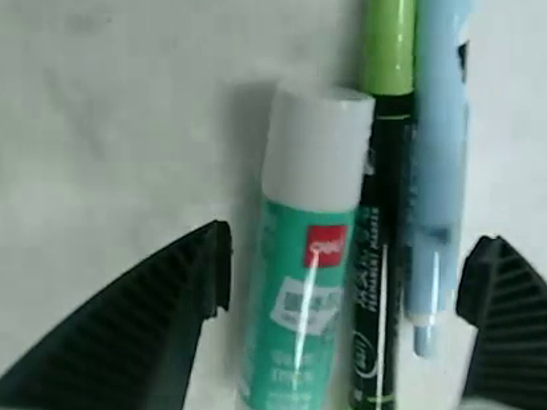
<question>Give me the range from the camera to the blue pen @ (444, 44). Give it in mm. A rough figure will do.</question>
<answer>About 133 millimeters</answer>
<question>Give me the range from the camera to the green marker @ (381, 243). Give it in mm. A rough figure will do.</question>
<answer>About 150 millimeters</answer>
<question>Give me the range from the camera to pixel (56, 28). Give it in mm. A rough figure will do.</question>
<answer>About 130 millimeters</answer>
